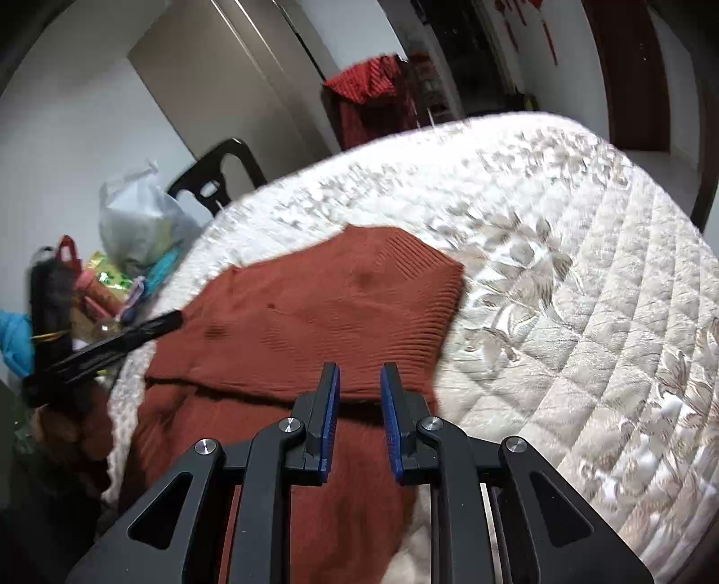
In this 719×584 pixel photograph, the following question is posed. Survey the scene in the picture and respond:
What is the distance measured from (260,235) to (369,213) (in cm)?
19.5

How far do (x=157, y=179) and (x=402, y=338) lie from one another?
96.3 cm

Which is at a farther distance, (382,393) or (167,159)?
(167,159)

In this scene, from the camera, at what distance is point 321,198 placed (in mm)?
395

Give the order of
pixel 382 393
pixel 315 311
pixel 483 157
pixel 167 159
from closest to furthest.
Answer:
pixel 382 393, pixel 315 311, pixel 483 157, pixel 167 159

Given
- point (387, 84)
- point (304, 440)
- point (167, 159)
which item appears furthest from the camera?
point (167, 159)

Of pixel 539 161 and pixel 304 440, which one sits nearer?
pixel 304 440

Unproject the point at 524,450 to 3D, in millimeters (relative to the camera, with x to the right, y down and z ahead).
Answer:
(49, 43, 61)

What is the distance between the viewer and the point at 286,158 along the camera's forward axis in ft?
3.34

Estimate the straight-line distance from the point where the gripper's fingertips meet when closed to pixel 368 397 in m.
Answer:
0.02

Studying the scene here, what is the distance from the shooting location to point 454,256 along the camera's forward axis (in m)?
0.21

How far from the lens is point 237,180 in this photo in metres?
0.77

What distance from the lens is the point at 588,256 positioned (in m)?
0.15

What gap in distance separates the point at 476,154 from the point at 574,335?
10.97 inches

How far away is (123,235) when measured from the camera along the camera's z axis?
631 millimetres

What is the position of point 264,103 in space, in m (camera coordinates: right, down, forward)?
(-0.361, -0.772, 0.832)

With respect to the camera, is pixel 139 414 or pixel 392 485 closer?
pixel 392 485

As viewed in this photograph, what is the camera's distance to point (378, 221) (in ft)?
0.93

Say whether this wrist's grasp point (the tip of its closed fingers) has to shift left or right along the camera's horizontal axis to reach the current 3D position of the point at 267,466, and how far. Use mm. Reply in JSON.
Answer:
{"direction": "left", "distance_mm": 24}

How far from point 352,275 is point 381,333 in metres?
0.07

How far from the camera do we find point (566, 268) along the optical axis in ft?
0.50

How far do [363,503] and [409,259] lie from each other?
6.75 inches

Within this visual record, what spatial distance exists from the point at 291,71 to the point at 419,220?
1007mm

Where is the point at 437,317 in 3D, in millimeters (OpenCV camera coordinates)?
(48, 10, 163)

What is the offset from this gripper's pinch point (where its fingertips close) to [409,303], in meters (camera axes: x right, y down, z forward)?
(0.033, -0.035, 0.051)

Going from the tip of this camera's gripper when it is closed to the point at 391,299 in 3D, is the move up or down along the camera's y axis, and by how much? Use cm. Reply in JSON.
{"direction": "up", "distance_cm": 3.8}

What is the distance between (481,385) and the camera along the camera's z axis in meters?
0.14
